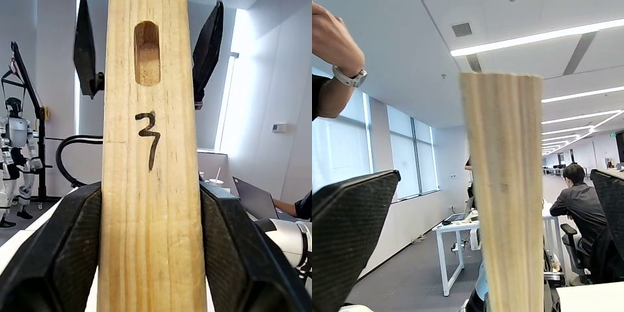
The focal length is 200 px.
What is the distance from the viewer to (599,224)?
136.5 cm

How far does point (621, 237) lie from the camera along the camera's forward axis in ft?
0.222

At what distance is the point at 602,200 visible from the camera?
0.081m

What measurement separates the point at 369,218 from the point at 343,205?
0.015 m

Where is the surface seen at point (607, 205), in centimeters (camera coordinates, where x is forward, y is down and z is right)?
(7.7, 2.1, 5.9)

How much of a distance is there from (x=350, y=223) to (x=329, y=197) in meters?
0.012

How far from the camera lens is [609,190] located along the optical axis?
74 mm

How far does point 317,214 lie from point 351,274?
0.028m

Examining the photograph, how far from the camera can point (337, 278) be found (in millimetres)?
66

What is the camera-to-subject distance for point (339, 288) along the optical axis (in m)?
0.067

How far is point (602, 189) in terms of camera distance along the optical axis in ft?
0.262

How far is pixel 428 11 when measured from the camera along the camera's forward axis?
1.968 meters

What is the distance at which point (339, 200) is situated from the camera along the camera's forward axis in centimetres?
6.6

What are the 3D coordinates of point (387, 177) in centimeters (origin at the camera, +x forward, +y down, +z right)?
(9.1, 0.9, -3.5)

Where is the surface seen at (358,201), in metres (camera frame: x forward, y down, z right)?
(0.074, 0.016, -0.038)
